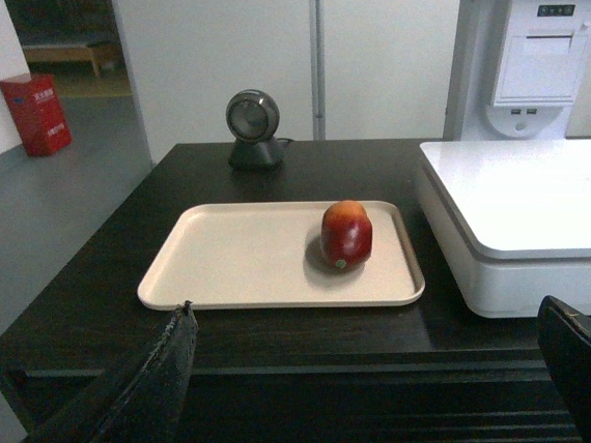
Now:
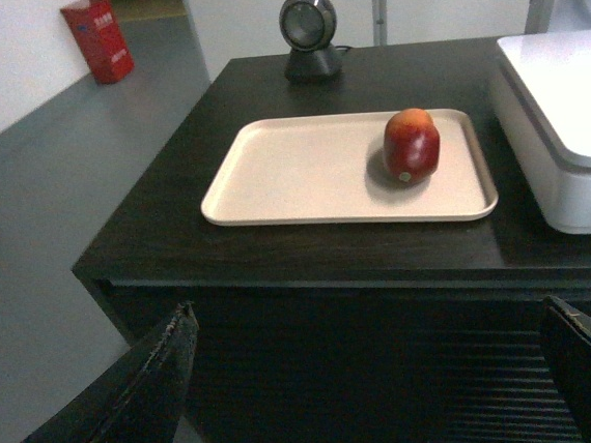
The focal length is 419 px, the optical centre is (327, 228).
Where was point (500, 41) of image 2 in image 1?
[422, 145]
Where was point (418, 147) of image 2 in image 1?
[352, 236]
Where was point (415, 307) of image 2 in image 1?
[351, 392]
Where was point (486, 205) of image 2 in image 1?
[415, 291]
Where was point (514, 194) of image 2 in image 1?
[439, 280]
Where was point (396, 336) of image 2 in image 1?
[333, 423]
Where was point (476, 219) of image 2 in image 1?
[406, 305]
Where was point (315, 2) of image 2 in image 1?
[260, 101]
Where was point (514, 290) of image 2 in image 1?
[443, 372]
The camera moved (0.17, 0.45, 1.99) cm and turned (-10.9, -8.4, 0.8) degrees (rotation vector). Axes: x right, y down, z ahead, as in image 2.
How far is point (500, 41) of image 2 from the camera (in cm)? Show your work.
Match in image 1: (422, 145)
Lens distortion: small
With the camera's turn undone = (422, 145) rotated by (10.9, 8.4, -0.8) degrees = (496, 49)
Disparity in y = 49 − 41 = 8 px, too small to triangulate
Estimated depth ≈ 49.8 cm
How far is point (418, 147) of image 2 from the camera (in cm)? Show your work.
Match in image 1: (352, 236)
Lens distortion: small
With the camera's turn undone = (352, 236) rotated by (10.9, 8.4, -0.8) degrees = (415, 154)
Disparity in y = 154 − 147 = 7 px, too small to triangulate
Estimated depth ≈ 41.7 cm
